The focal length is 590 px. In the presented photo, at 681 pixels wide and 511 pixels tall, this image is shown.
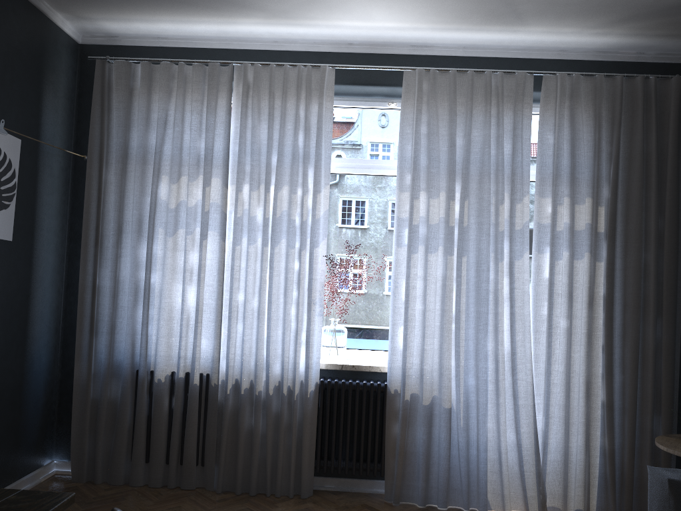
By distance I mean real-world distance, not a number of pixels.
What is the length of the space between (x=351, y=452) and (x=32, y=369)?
6.90ft

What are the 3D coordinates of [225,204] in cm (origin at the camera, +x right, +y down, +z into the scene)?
(-74, -39, 381)

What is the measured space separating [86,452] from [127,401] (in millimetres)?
424

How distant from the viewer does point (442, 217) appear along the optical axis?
379cm

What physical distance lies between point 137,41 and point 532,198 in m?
2.96

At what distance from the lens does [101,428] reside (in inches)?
150

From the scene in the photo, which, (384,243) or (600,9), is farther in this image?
(384,243)

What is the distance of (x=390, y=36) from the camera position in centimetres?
386

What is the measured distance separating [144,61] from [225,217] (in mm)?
1171

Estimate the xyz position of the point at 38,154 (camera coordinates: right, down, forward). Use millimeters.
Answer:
(-1874, -689, 3663)

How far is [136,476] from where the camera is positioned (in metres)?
3.79

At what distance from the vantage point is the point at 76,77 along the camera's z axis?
4081 millimetres

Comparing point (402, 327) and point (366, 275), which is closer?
point (402, 327)

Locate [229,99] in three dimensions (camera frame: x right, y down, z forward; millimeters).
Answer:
(-728, -1080, 3852)

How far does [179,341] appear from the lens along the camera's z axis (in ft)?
12.5

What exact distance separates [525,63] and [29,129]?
126 inches

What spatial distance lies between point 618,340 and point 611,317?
0.53 feet

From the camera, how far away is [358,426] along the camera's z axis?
393 centimetres

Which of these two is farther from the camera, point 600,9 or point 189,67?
point 189,67

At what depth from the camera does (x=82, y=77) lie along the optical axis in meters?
4.09

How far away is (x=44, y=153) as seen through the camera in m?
3.73
